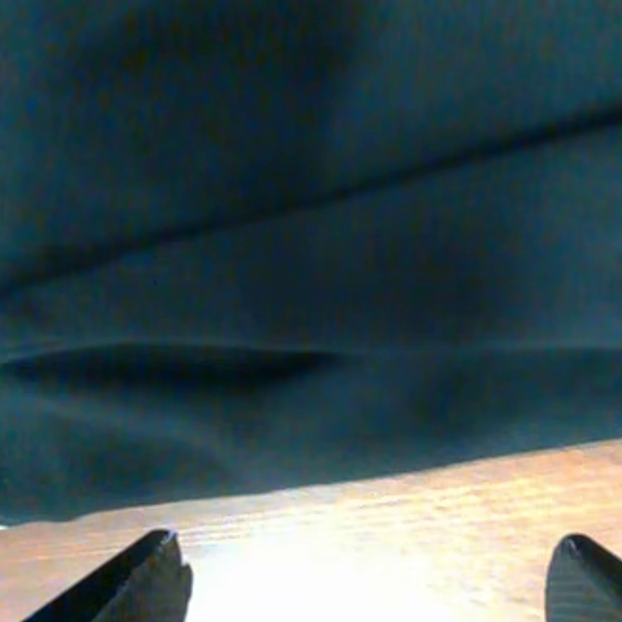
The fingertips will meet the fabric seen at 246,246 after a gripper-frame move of 42 millimetres left, 12 millimetres up and 134 millimetres forward.
